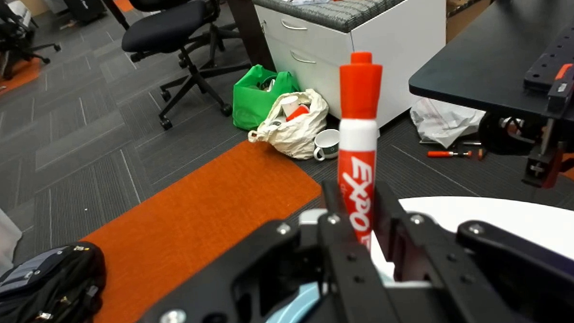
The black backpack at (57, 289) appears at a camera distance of 3.7 ft.
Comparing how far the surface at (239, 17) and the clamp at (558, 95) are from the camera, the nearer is the clamp at (558, 95).
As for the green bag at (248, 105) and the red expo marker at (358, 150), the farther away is the green bag.
